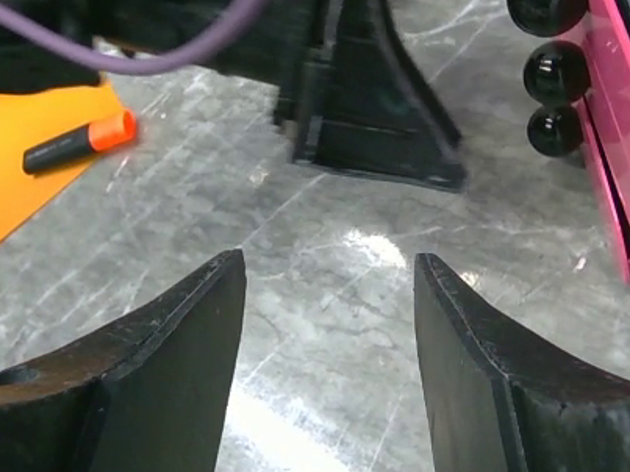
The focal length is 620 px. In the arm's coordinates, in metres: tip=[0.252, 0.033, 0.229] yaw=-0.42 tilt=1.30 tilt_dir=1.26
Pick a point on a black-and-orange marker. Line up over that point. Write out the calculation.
Black-and-orange marker: pixel (94, 138)
Going straight down, the gripper lands at: (478, 373)
Gap right in the image ≈ -0.283 m
Gap up in the image ≈ 0.186 m
Image right, in the arm's axes = (cos(yaw), sin(yaw)) = (cos(-0.42), sin(-0.42)) = (0.913, -0.408)
Image up, in the arm's axes = (-sin(yaw), cos(yaw)) = (0.408, 0.913)
Move = gap right × image right + gap up × image up = -0.283 × (0.913, -0.408) + 0.186 × (0.408, 0.913) = (-0.182, 0.285) m
Target = tip + move = (0.252, 0.033) + (-0.182, 0.285) = (0.070, 0.318) m
Distance to move = √((-0.182)² + 0.285²) = 0.338 m
Lined up to begin with (within 0.02 m)? 0.338 ≥ 0.02, so no
